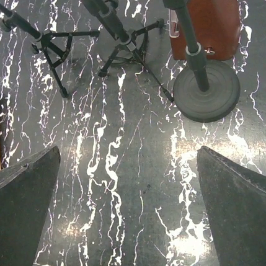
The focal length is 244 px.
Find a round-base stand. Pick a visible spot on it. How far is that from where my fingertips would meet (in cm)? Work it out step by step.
Where the fingertips would meet: at (127, 152), depth ~ 14.9 cm
Round-base stand: at (206, 92), depth ~ 40.0 cm
Forward = object depth - fingertip depth = 40.0 - 14.9 = 25.1 cm
Right of the fingertips ~ 12.9 cm
Down from the fingertips ~ -6.4 cm
Straight-line distance = sqrt(forward**2 + right**2 + down**2) = sqrt(25.1**2 + 12.9**2 + (-6.4)**2) = 28.9 cm
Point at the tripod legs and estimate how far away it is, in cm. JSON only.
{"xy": [56, 75], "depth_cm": 50.0}
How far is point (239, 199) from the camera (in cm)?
9.1
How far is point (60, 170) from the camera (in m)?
0.49
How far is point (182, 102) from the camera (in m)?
0.41
